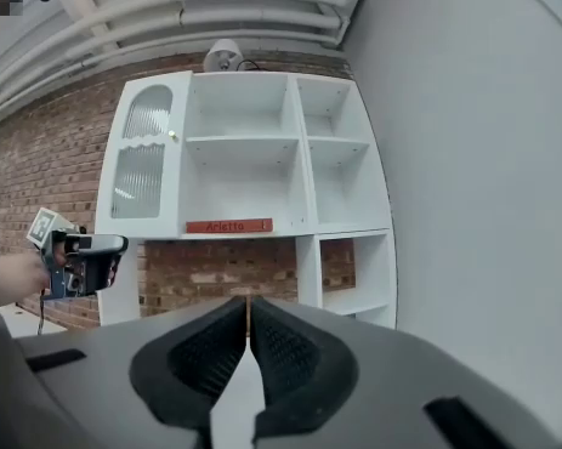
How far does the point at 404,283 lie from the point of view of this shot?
approximately 87.5 cm
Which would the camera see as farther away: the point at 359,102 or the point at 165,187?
the point at 359,102
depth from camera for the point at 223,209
approximately 74.8 cm
